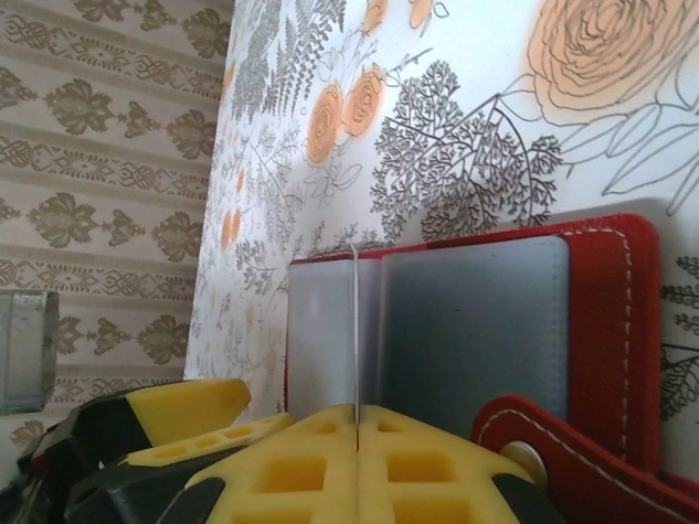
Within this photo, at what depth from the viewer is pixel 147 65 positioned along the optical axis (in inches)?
22.12

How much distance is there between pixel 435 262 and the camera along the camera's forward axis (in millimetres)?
103

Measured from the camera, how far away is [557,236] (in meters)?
0.08

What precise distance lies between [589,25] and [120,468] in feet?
0.55

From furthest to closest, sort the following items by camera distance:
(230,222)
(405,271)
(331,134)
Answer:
(230,222)
(331,134)
(405,271)

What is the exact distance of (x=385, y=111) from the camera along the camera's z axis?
6.31 inches

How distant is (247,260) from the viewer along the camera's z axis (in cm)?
31.5

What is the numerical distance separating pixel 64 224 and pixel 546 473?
607mm

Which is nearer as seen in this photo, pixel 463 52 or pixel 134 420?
pixel 463 52

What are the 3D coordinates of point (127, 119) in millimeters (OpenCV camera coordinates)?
(-287, -184, 555)

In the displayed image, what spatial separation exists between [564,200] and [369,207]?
0.273ft

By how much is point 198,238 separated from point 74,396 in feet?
0.83

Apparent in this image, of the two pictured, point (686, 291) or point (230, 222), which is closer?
point (686, 291)

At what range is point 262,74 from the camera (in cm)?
34.9

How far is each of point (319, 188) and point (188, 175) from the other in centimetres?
44.3

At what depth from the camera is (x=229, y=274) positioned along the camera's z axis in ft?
1.20

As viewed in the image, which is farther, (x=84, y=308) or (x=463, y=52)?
(x=84, y=308)

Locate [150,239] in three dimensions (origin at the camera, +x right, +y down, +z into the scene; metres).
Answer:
(-0.266, -0.030, 0.576)

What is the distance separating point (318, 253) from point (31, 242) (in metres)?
0.48

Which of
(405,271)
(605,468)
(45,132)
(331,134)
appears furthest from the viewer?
(45,132)

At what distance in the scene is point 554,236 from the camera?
7.8cm

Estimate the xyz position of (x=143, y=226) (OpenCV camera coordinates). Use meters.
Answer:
(-0.274, -0.047, 0.571)

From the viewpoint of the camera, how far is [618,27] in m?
0.08
